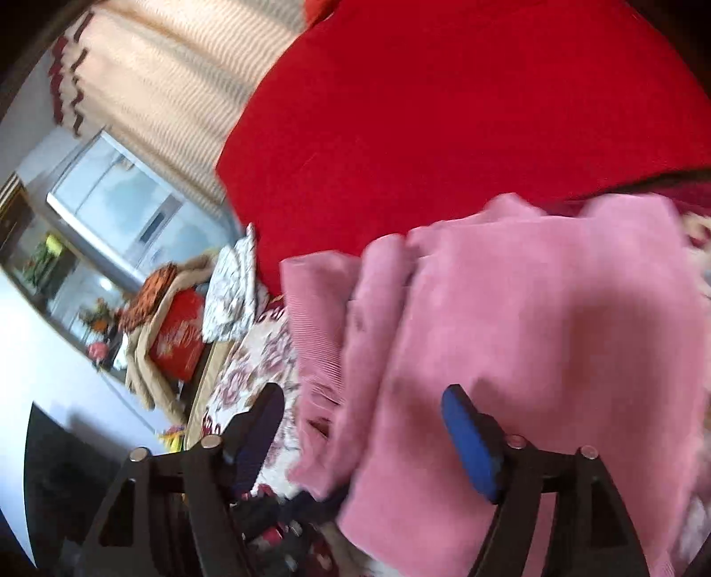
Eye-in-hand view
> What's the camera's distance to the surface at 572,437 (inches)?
3.5 in
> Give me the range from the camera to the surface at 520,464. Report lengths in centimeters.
5.7 cm
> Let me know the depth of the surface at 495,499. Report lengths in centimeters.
5.5 cm
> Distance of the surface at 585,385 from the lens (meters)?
0.097 m
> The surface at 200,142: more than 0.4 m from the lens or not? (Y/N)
Y
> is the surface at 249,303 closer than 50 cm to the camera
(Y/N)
N
